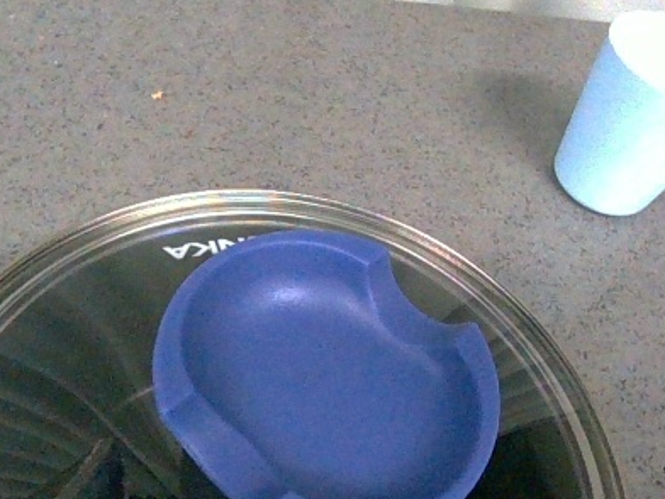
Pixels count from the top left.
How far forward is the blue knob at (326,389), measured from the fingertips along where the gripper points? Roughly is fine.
0.02 m

